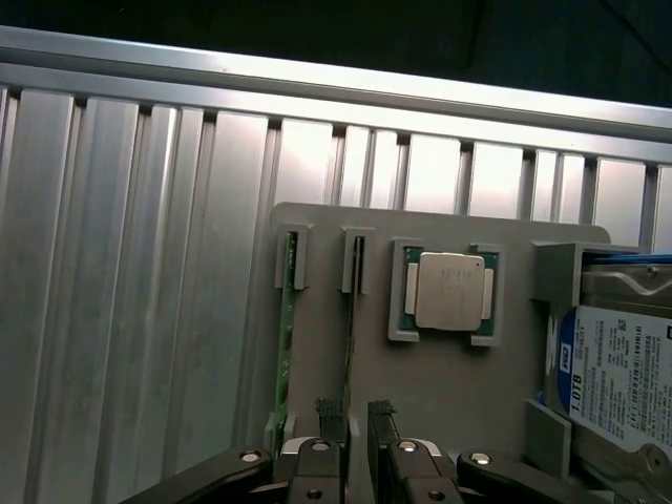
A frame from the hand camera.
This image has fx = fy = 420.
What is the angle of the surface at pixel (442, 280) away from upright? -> 88°
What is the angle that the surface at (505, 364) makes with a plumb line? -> 89°
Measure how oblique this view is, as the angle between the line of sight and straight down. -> 3°
